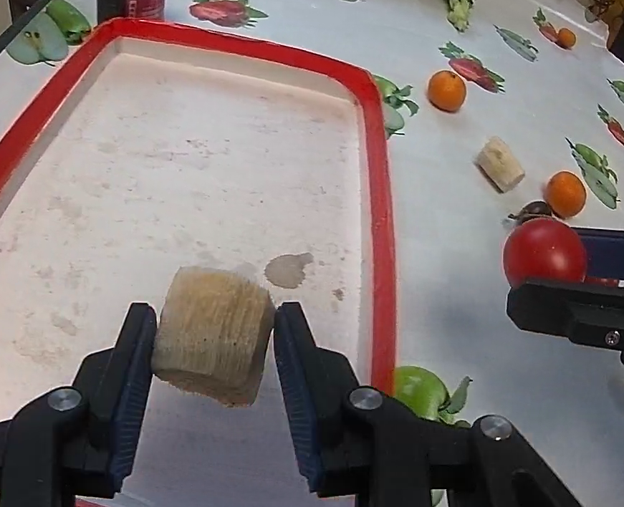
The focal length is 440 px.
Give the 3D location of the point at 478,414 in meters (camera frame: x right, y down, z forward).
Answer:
(0.091, 0.085, 0.211)

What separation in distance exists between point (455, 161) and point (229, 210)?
0.607ft

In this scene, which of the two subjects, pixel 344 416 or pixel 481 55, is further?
pixel 481 55

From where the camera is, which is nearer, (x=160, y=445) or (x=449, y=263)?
(x=160, y=445)

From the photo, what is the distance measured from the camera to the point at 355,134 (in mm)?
304

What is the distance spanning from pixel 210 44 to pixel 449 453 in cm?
30.5

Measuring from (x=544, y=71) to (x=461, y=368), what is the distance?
47.7cm

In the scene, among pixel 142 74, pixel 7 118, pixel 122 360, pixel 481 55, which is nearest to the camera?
pixel 122 360

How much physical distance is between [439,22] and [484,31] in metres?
0.083

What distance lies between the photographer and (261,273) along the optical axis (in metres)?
0.219

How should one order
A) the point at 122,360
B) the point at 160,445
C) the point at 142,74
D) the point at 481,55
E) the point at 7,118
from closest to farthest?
the point at 122,360 < the point at 160,445 < the point at 7,118 < the point at 142,74 < the point at 481,55

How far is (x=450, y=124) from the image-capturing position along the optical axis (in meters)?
0.351

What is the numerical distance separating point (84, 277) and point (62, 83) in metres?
0.134

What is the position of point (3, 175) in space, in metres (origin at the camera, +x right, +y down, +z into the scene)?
(-0.158, -0.038, 0.186)

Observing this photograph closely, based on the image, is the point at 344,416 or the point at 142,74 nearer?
the point at 344,416

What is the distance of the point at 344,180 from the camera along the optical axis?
0.896 feet

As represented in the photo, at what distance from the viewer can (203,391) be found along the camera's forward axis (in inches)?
4.64

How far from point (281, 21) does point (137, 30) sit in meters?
0.156

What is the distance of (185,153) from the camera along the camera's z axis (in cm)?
24.9

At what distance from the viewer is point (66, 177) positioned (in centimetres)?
21.5

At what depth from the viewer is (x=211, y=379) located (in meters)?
0.107

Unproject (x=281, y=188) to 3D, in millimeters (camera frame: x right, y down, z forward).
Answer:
(-17, -38, 255)

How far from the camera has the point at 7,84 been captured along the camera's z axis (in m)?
0.226
